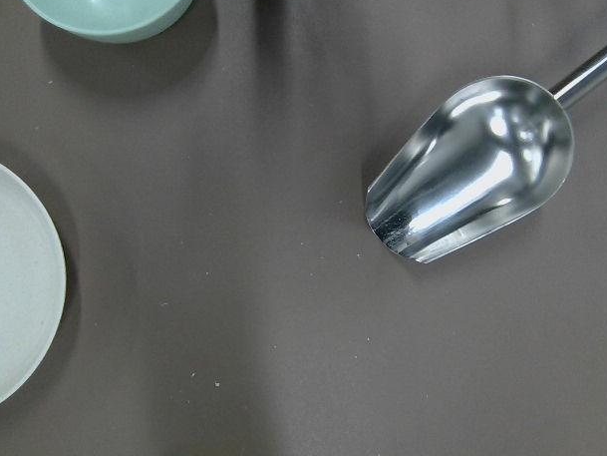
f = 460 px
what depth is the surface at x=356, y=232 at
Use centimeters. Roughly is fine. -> The surface at x=356, y=232 sits about 35 cm away.
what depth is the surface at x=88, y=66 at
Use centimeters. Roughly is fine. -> The surface at x=88, y=66 sits about 35 cm away.
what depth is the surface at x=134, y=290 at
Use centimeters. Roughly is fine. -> The surface at x=134, y=290 sits about 35 cm away.
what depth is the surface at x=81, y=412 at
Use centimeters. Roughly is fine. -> The surface at x=81, y=412 sits about 35 cm away.
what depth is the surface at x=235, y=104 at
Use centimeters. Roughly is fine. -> The surface at x=235, y=104 sits about 35 cm away.
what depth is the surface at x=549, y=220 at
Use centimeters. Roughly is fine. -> The surface at x=549, y=220 sits about 35 cm away.
